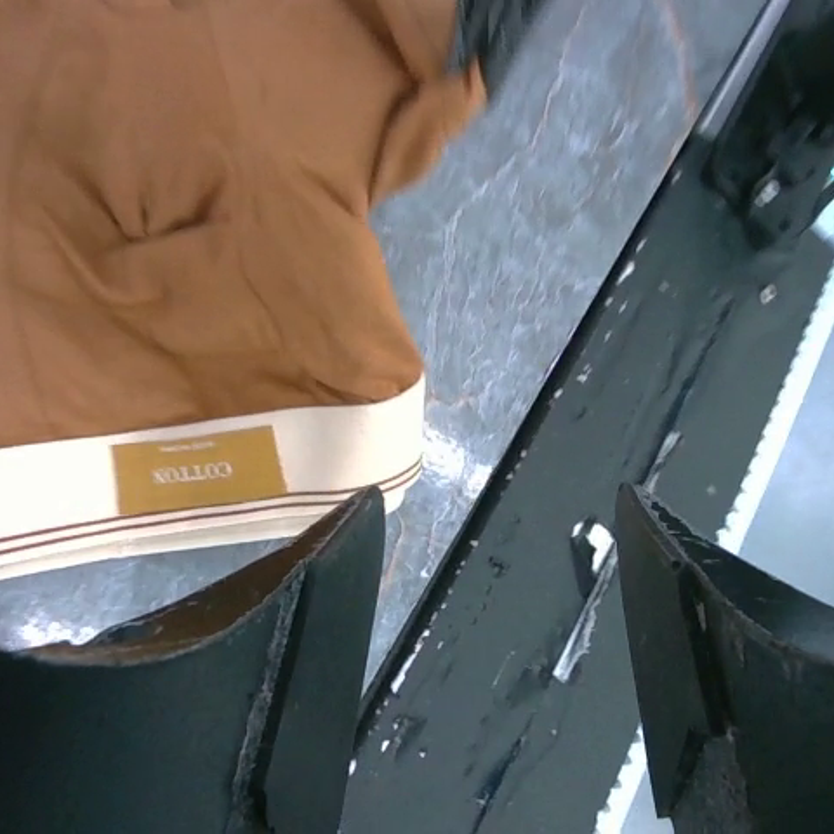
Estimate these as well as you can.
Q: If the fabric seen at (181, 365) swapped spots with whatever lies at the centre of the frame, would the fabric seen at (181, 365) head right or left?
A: Right.
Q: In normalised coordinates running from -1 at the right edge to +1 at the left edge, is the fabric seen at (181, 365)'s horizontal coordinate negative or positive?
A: Positive.
